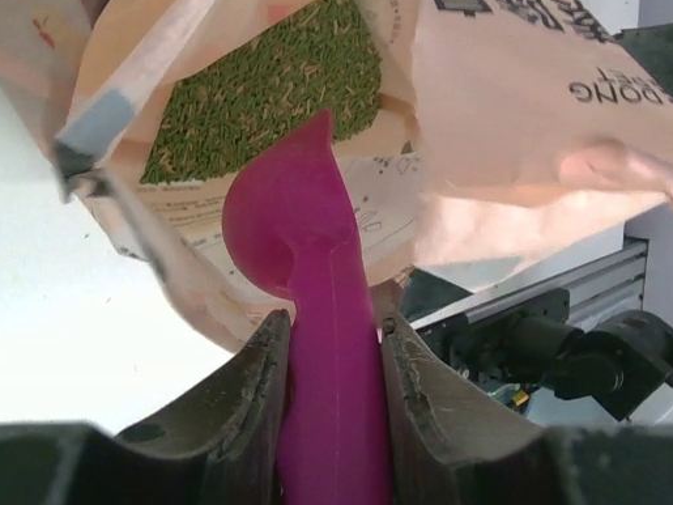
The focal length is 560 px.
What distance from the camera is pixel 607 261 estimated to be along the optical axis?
26.17 inches

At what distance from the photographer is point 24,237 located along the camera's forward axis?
272mm

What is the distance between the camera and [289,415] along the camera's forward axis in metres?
0.104

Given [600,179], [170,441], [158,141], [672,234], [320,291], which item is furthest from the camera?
[672,234]

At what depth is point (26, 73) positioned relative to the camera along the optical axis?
26.3 cm

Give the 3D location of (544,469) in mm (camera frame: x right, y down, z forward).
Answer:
(14, 14, 37)

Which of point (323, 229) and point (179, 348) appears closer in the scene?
point (323, 229)

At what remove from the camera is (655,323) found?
46.2cm

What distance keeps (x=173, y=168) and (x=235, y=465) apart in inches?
10.73

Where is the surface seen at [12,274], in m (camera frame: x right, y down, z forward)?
(-0.156, 0.010, 0.271)

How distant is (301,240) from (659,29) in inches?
11.65

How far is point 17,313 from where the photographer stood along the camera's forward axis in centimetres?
27.4

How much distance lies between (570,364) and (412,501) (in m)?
0.425

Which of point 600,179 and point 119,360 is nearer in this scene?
point 600,179

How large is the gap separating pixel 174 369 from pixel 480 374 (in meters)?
0.297

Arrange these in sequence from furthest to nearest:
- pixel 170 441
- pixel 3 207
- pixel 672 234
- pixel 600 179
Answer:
1. pixel 672 234
2. pixel 3 207
3. pixel 600 179
4. pixel 170 441

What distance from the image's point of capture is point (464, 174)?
163 mm

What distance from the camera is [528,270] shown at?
0.563m

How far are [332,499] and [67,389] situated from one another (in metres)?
0.248

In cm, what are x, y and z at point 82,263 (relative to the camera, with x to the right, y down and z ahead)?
(-13.1, 0.6, 29.1)

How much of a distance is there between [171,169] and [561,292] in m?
0.444

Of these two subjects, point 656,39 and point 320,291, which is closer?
point 320,291

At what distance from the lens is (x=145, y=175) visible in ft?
1.011
